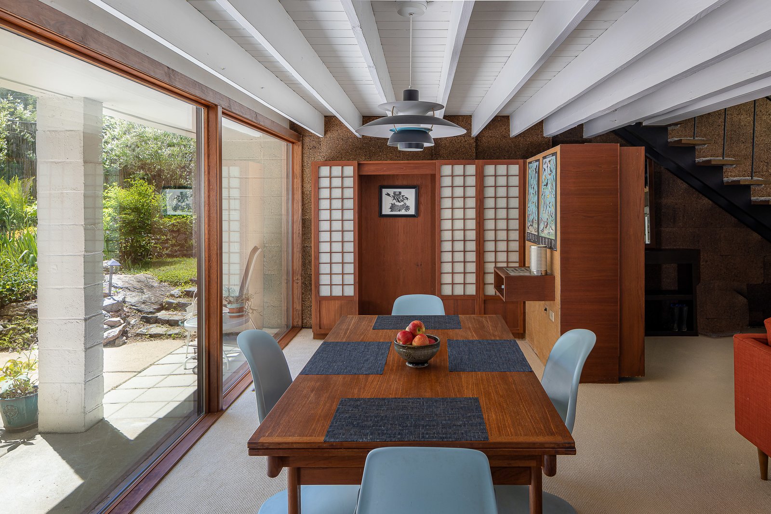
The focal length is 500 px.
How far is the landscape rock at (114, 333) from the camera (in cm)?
239.6
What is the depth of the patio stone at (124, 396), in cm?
245.9
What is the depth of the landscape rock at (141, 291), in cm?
265.2
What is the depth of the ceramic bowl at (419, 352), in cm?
219.1
